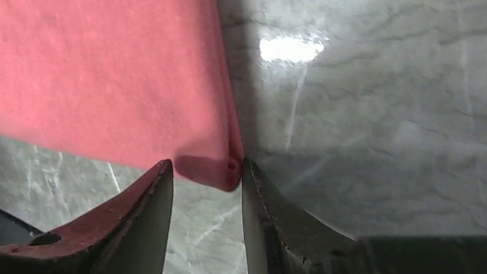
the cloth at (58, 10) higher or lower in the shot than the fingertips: Higher
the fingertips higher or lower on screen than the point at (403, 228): Higher
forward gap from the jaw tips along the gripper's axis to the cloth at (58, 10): 0.056 m
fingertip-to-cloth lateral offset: Left by 0.062 m
